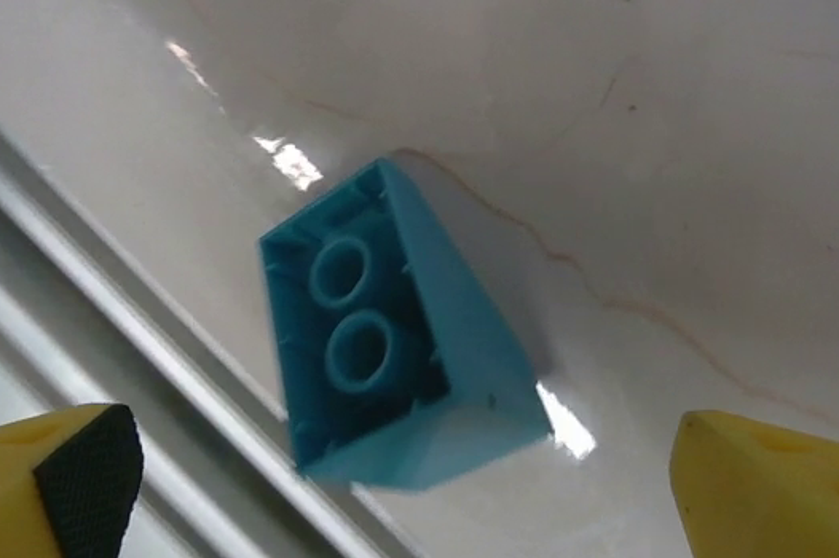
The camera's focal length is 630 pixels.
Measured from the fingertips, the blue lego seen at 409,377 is 1.0 centimeters away.
